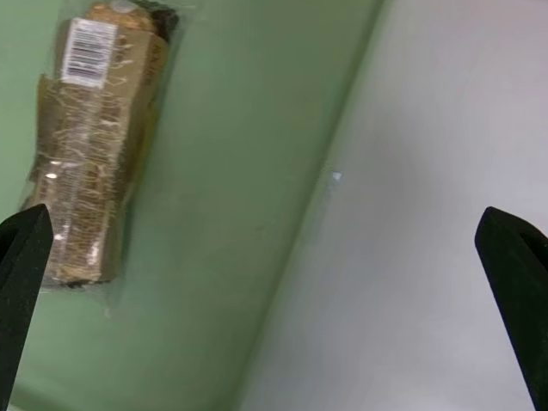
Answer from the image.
<question>Tell me the distance from the viewpoint to the spot at <520, 3>. In millimeters, please.</question>
<answer>~229 millimetres</answer>
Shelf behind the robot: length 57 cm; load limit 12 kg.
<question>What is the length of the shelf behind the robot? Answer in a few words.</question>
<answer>57 cm</answer>
<question>The spot at <65, 80> and the spot at <502, 254>: which is further from the camera?</question>
<answer>the spot at <65, 80></answer>
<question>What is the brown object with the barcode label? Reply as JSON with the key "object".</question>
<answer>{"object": "wrapped snack bar"}</answer>
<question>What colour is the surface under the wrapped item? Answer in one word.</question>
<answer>Green</answer>
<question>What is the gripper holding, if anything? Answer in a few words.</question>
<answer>Nothing, it is empty</answer>
